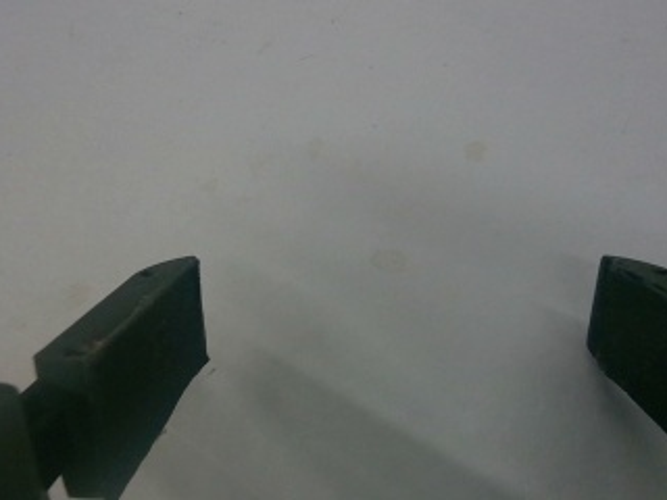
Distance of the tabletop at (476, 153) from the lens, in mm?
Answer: 128 millimetres
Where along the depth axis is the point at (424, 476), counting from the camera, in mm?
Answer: 93 millimetres
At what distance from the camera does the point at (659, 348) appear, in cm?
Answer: 7.0 centimetres
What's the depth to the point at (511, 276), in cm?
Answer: 11.0 centimetres
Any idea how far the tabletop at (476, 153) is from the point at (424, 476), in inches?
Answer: 3.4 inches
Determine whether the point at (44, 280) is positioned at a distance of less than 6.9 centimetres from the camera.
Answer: no
